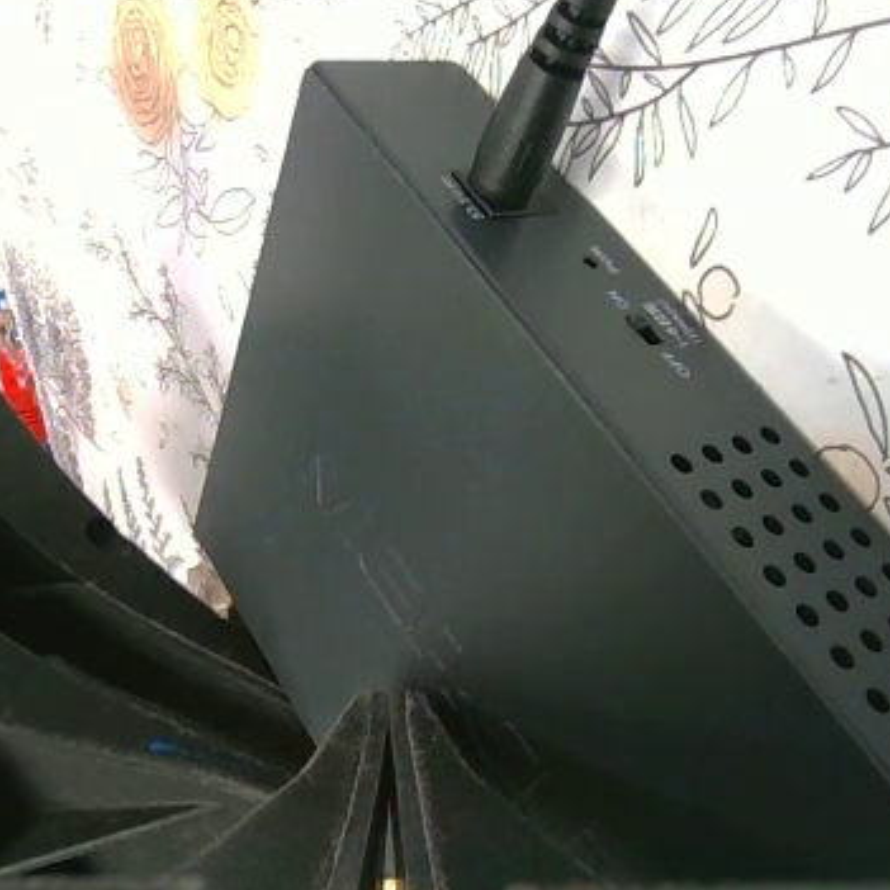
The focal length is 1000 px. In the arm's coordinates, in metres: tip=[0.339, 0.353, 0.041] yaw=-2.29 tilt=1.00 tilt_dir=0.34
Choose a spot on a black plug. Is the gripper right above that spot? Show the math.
Black plug: at (521, 140)
Spot straight below the gripper: (393, 712)
Offset right in the image ≈ 0.010 m
Offset up in the image ≈ 0.078 m
Image right, in the arm's axes = (cos(yaw), sin(yaw)) = (cos(-2.29), sin(-2.29)) = (-0.659, -0.752)
Image up, in the arm's axes = (-sin(yaw), cos(yaw)) = (0.752, -0.659)
Move = offset right × image right + offset up × image up = 0.010 × (-0.659, -0.752) + 0.078 × (0.752, -0.659) = (0.052, -0.059) m
Goal = tip + move = (0.339, 0.353) + (0.052, -0.059) = (0.391, 0.294) m
Length of the move = √(0.052² + (-0.059)²) = 0.079 m
Lined up (within 0.02 m)? 0.079 ≥ 0.02, so no
